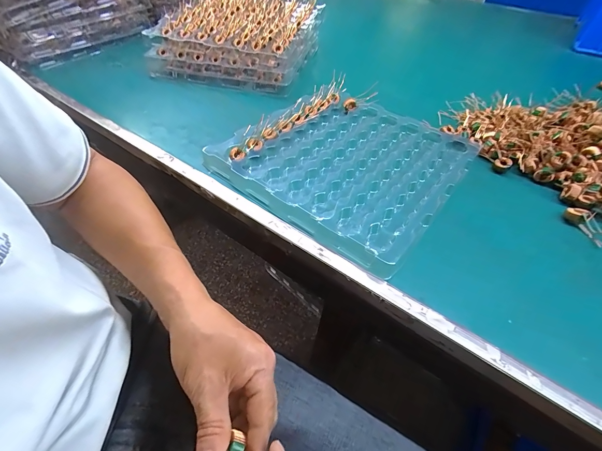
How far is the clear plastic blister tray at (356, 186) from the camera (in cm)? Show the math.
Edge pixels: (205, 147), (397, 268)
True size ≈ 32.3 cm
Size in the image = √((397 - 205)² + (268 - 147)²) = 227 px
Focal length ≈ 290 px
Distance from the camera = focal length × true size / size in the image = 290 × 32.3 / 227 = 41.3 cm
